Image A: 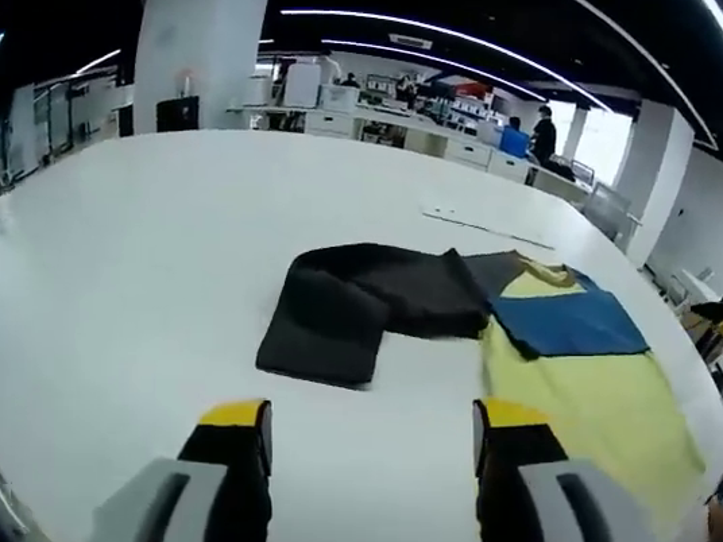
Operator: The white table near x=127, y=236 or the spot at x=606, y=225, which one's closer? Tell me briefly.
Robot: That would be the white table near x=127, y=236.
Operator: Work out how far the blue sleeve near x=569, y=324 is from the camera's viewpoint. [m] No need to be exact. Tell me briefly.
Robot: The blue sleeve near x=569, y=324 sits about 0.28 m away.
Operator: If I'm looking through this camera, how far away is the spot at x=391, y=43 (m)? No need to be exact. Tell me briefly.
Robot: I'd estimate 4.87 m.
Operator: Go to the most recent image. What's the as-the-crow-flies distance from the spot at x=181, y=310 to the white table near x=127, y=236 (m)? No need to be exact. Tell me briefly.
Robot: Close to 0.21 m.
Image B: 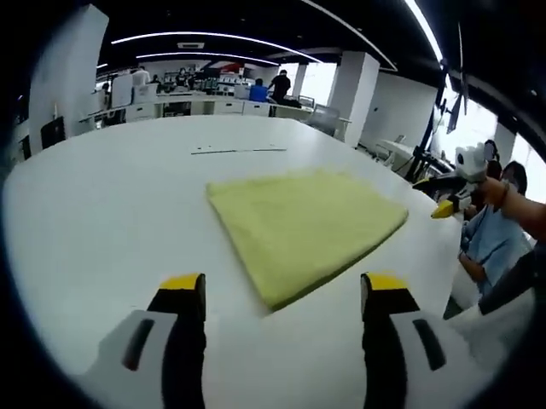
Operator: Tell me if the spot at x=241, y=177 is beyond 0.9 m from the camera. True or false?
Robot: False
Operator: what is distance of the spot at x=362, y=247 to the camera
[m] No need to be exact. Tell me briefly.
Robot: I'd estimate 0.25 m.
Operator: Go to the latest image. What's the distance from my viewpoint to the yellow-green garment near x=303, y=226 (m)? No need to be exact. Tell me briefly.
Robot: 0.26 m.
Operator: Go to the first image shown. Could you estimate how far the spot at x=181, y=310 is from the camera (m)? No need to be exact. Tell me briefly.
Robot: The spot at x=181, y=310 sits about 0.23 m away.
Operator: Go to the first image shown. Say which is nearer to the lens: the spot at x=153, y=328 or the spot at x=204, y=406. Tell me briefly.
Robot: That's the spot at x=204, y=406.
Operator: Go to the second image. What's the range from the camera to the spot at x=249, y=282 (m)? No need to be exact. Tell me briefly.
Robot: Maybe 0.18 m.
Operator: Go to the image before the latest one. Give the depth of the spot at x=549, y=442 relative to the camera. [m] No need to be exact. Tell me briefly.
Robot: About 0.06 m from the camera.
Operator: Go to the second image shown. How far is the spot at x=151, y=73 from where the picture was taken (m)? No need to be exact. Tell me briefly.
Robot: Somewhere near 3.81 m.
